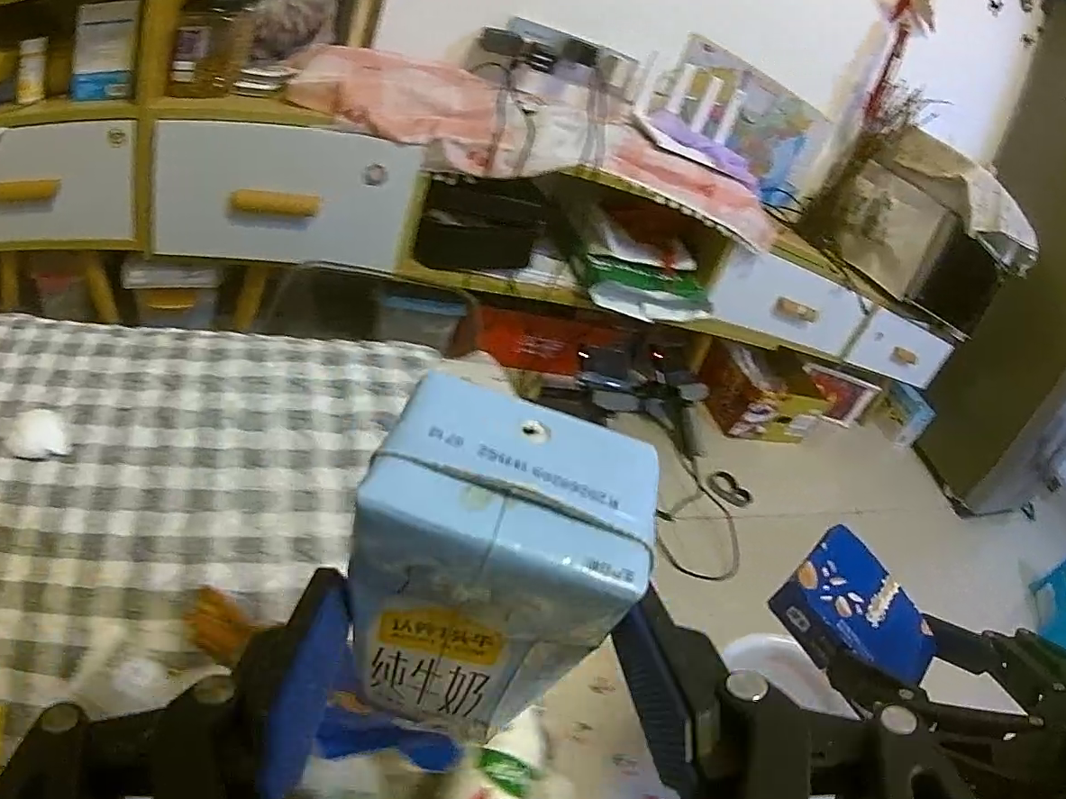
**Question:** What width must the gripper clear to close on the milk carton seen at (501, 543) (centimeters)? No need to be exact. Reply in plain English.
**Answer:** The milk carton seen at (501, 543): about 5 cm.

